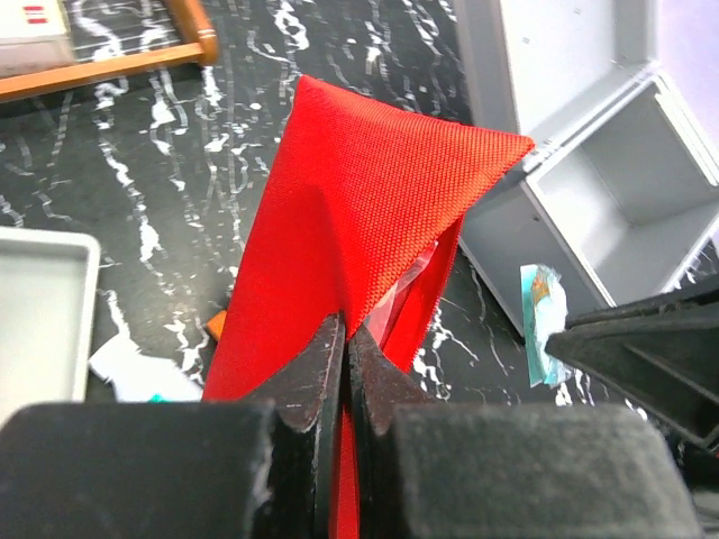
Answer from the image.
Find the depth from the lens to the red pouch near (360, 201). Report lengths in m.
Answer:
0.145 meters
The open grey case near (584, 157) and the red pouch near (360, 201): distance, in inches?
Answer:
20.0 inches
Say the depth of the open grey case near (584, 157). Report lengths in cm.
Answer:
54.5 centimeters
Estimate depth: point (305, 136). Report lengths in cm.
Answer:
17.3 centimeters
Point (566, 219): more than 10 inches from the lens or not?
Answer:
yes
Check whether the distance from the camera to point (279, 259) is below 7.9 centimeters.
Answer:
no
